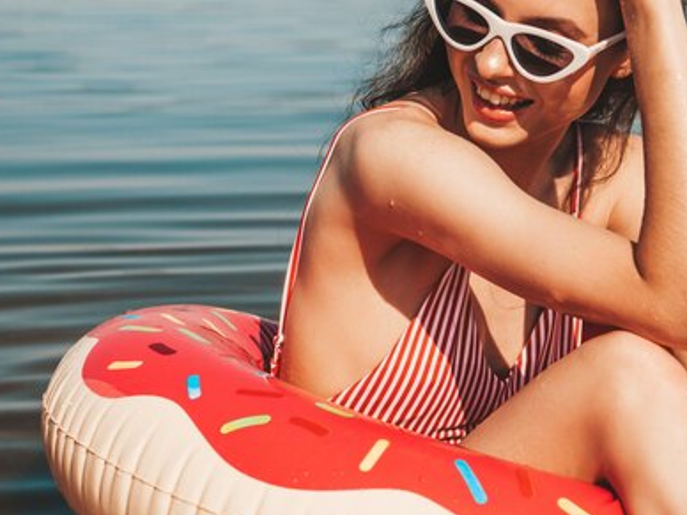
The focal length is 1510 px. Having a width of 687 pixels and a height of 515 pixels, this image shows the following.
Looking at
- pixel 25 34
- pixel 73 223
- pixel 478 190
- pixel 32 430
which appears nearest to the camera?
pixel 478 190

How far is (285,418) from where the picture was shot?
309 centimetres

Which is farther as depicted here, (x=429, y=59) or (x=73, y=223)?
(x=73, y=223)

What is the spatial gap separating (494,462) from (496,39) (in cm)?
85

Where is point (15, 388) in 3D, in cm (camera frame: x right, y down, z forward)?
(-102, 41, 470)

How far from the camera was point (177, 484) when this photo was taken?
307 cm

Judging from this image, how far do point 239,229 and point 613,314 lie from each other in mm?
3896

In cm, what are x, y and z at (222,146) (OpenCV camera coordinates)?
(-70, -64, 871)

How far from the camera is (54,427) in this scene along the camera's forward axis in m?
3.42

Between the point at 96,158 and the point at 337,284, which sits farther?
the point at 96,158

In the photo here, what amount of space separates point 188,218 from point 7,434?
2.64 metres

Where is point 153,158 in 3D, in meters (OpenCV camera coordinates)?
(-1.05, -0.55, 8.35)

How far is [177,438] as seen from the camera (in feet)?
10.3

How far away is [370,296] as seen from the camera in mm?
3266

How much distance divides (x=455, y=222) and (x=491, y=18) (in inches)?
16.6

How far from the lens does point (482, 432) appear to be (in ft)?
10.3

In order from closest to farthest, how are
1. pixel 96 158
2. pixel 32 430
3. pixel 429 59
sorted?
pixel 429 59
pixel 32 430
pixel 96 158

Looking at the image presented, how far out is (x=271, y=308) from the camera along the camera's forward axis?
5587mm

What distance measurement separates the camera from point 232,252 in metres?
6.31

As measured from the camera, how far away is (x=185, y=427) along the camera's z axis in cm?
315

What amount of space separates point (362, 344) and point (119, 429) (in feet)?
1.81

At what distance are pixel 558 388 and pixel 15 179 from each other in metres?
5.25

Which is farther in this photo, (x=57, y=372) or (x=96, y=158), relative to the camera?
(x=96, y=158)
